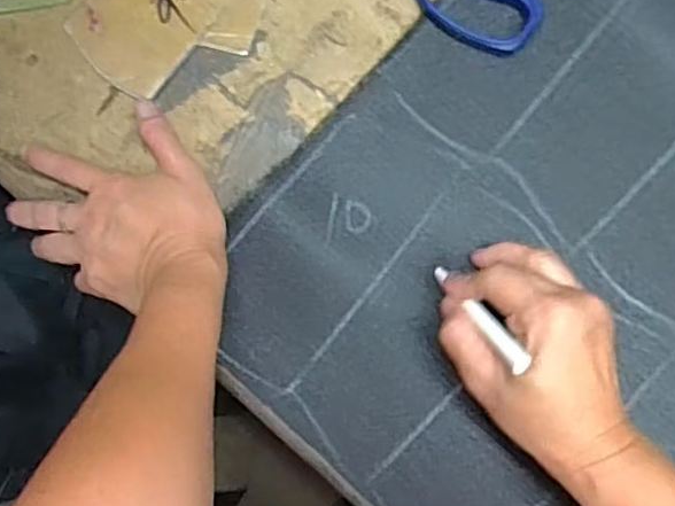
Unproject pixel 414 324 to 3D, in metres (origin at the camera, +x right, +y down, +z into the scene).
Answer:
(0.044, 0.042, 0.417)

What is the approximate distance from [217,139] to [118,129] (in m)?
0.063

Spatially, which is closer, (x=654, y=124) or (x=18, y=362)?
(x=654, y=124)

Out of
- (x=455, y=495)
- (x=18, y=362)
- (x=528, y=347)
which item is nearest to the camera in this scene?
(x=528, y=347)

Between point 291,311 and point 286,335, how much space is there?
0.014m

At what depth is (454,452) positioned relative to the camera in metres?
0.410

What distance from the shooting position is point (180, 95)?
17.15 inches

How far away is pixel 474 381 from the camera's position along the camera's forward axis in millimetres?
358

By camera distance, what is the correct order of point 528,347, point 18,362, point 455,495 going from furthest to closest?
point 18,362, point 455,495, point 528,347

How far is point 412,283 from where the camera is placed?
418 millimetres

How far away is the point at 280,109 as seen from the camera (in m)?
0.434

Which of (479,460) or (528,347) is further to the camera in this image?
(479,460)

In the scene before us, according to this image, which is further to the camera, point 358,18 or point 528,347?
point 358,18

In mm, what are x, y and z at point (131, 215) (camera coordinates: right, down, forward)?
(-119, -21, 401)

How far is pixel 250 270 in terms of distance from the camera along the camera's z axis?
0.419 m

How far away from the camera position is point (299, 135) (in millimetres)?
431

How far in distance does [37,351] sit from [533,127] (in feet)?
1.406

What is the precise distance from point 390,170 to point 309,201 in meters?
0.051

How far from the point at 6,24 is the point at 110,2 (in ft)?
0.232

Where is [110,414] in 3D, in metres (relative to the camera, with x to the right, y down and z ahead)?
(-0.090, 0.064, 0.272)

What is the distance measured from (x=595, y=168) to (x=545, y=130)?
3.5cm

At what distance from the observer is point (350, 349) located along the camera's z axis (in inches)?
16.39

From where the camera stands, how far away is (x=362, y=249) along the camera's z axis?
0.420 m
